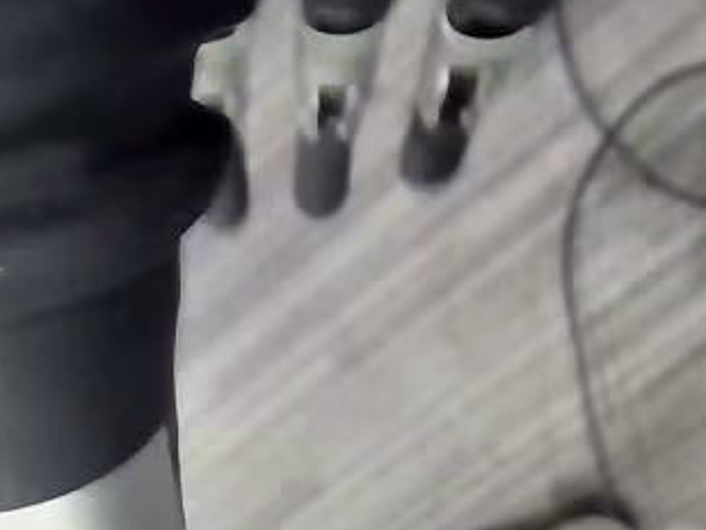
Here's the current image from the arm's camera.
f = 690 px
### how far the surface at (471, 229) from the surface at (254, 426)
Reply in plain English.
It's about 8.6 inches.

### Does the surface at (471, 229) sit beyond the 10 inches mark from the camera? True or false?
true

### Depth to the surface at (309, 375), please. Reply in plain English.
Around 20.6 inches.

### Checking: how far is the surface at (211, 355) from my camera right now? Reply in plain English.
I'd say 21.3 inches.

